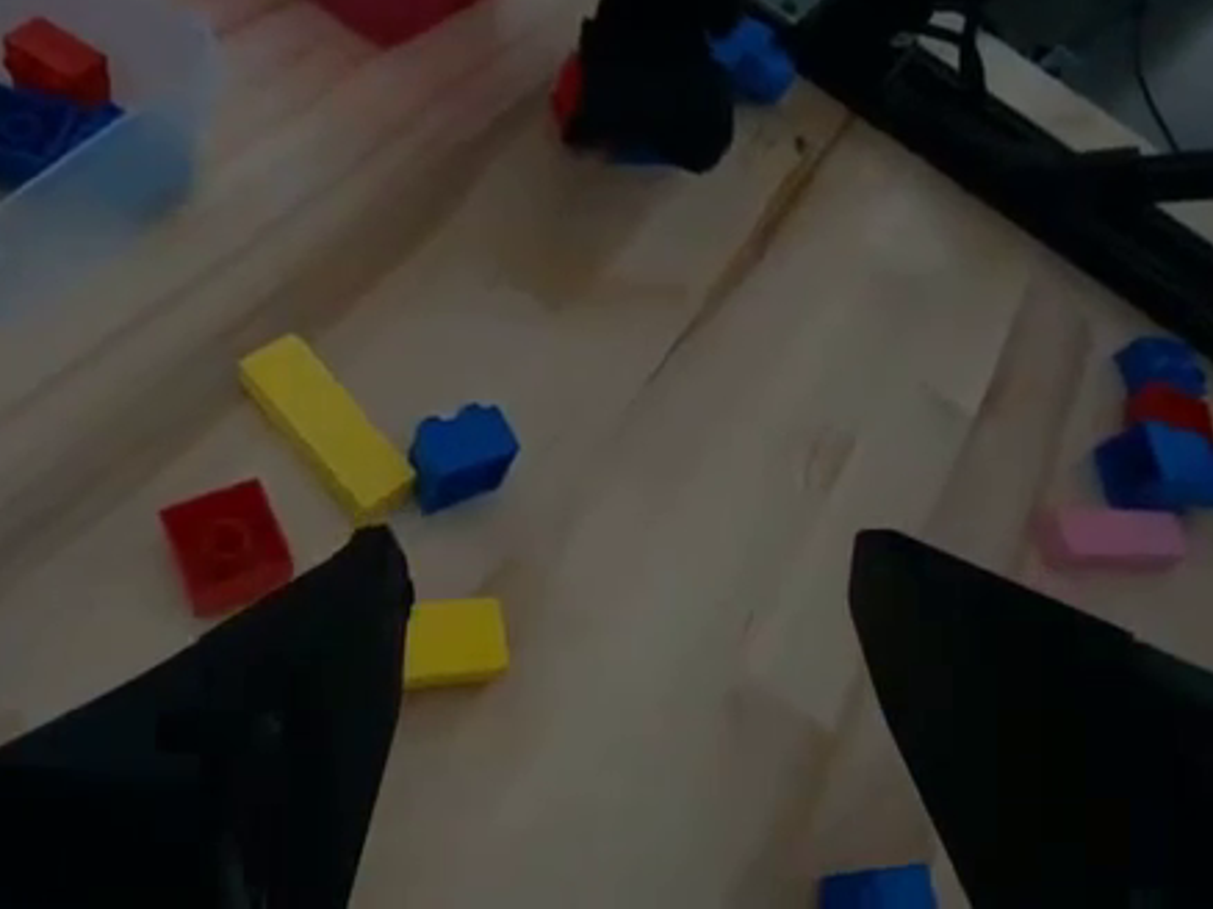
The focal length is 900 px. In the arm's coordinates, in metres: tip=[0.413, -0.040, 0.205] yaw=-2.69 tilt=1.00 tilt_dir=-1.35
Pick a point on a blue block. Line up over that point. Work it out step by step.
Blue block: at (463, 447)
Going straight down, the gripper lands at: (365, 848)
Gap right in the picture ≈ 0.013 m
Gap up in the picture ≈ 0.120 m
Picture right, in the arm's axes = (cos(yaw), sin(yaw)) = (cos(-2.69), sin(-2.69)) = (-0.900, -0.436)
Picture up, in the arm's axes = (-sin(yaw), cos(yaw)) = (0.436, -0.900)
Move = gap right × picture right + gap up × picture up = 0.013 × (-0.900, -0.436) + 0.120 × (0.436, -0.900) = (0.041, -0.114) m
New position = tip + move = (0.413, -0.040) + (0.041, -0.114) = (0.454, -0.154) m
Length of the move = √(0.041² + (-0.114)²) = 0.121 m
Lined up before the move (within 0.02 m)? 0.121 ≥ 0.02, so no
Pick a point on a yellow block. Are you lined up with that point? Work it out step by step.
Yellow block: at (311, 408)
Going straight down, the gripper lands at: (365, 848)
Gap right in the picture ≈ -0.039 m
Gap up in the picture ≈ 0.137 m
Picture right, in the arm's axes = (cos(yaw), sin(yaw)) = (cos(-2.69), sin(-2.69)) = (-0.900, -0.436)
Picture up, in the arm's axes = (-sin(yaw), cos(yaw)) = (0.436, -0.900)
Move = gap right × picture right + gap up × picture up = -0.039 × (-0.900, -0.436) + 0.137 × (0.436, -0.900) = (0.095, -0.106) m
New position = tip + move = (0.413, -0.040) + (0.095, -0.106) = (0.508, -0.146) m
Length of the move = √(0.095² + (-0.106)²) = 0.142 m
Lined up (within 0.02 m)? 0.142 ≥ 0.02, so no
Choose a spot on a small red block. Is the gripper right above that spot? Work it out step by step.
Small red block: at (225, 533)
Going straight down, the gripper lands at: (365, 848)
Gap right in the picture ≈ -0.057 m
Gap up in the picture ≈ 0.082 m
Picture right, in the arm's axes = (cos(yaw), sin(yaw)) = (cos(-2.69), sin(-2.69)) = (-0.900, -0.436)
Picture up, in the arm's axes = (-sin(yaw), cos(yaw)) = (0.436, -0.900)
Move = gap right × picture right + gap up × picture up = -0.057 × (-0.900, -0.436) + 0.082 × (0.436, -0.900) = (0.087, -0.049) m
New position = tip + move = (0.413, -0.040) + (0.087, -0.049) = (0.500, -0.089) m
Length of the move = √(0.087² + (-0.049)²) = 0.100 m
Lined up (within 0.02 m)? 0.100 ≥ 0.02, so no
